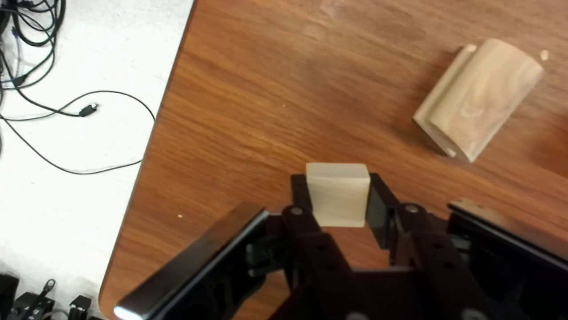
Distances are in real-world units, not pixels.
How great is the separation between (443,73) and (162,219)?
0.191 m

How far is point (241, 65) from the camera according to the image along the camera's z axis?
191 millimetres

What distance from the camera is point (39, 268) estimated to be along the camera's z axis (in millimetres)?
1124

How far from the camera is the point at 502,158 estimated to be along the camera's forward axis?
0.607ft

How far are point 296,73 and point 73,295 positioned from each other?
130.6cm

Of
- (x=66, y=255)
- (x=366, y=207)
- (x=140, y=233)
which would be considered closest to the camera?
(x=366, y=207)

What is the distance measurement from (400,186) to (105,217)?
1107 mm

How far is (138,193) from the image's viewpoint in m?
0.211

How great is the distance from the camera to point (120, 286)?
22.5cm

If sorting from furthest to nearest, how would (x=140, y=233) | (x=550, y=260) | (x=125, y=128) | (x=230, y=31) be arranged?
(x=125, y=128)
(x=140, y=233)
(x=230, y=31)
(x=550, y=260)

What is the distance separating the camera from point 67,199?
1.068 m

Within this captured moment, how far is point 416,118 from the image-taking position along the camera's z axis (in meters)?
0.177

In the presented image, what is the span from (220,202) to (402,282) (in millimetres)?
137

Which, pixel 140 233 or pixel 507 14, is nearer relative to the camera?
pixel 507 14

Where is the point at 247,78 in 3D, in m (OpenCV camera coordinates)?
(-0.021, -0.049, 0.192)

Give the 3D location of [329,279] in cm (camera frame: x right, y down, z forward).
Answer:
(1.1, 3.0, 8.2)

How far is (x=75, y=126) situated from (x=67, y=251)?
1.415 feet

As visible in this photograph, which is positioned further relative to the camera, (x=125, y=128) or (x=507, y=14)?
(x=125, y=128)

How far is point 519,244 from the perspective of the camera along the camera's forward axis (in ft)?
0.345

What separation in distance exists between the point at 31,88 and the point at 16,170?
0.922 ft

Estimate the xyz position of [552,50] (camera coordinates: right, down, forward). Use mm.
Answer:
(142, -59, 173)

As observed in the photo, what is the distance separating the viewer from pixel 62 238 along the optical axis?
3.593ft

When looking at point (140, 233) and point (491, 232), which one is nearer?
point (491, 232)
